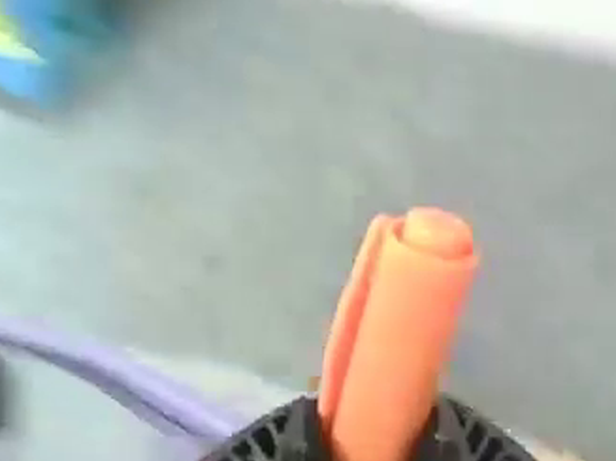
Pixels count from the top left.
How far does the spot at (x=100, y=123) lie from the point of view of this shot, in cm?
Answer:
About 57.9 cm.
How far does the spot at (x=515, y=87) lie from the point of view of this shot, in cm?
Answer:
About 51.2 cm.
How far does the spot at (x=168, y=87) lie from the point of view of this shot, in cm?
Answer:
About 58.5 cm.
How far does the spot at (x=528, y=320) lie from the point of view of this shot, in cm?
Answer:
About 41.4 cm.
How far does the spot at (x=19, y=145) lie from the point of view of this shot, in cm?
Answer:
About 58.3 cm.
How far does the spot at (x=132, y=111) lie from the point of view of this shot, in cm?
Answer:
About 57.9 cm.
